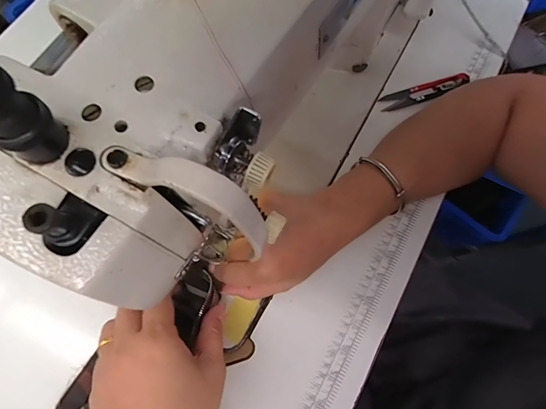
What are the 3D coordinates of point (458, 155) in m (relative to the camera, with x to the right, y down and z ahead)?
(0.176, -0.047, 0.328)

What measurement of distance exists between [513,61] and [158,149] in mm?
648

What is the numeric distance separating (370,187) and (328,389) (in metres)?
0.186

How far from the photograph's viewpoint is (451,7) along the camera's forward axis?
0.393 m

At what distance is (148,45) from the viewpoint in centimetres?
14.5

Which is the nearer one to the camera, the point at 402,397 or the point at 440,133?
the point at 440,133

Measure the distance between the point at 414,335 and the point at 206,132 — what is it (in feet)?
1.426

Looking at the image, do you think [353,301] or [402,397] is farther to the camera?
[402,397]

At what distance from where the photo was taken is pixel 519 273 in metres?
0.940

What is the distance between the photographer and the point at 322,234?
286 mm

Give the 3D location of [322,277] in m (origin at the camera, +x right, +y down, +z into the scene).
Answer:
(0.048, 0.071, 0.335)

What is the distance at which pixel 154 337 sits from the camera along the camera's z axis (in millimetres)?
237

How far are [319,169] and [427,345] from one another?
279mm

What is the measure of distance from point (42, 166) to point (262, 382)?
265 mm

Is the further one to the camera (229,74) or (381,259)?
(381,259)

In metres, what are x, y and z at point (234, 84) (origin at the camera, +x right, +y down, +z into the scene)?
(-0.016, -0.051, 0.147)

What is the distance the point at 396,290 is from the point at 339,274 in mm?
59

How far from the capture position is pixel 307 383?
312mm

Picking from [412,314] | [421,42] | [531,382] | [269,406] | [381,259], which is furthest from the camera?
[412,314]

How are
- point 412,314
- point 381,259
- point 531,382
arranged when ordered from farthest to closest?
point 412,314, point 381,259, point 531,382

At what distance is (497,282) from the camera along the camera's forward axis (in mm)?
980

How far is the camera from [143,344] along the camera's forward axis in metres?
0.234

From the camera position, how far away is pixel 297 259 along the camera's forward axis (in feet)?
0.918
